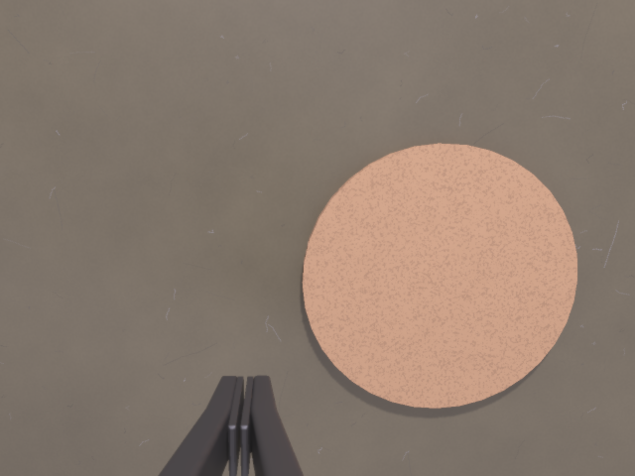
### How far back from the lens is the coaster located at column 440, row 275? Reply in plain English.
Estimated at 7.3 in.

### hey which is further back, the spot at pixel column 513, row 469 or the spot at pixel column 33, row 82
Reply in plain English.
Farther: the spot at pixel column 513, row 469

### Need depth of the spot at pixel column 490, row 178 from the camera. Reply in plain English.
That's 7.1 in.

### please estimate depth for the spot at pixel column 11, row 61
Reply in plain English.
Approximately 6.7 in.

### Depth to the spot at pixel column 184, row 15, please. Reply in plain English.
Estimated at 6.7 in.

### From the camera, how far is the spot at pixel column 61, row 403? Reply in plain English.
About 7.6 in from the camera.

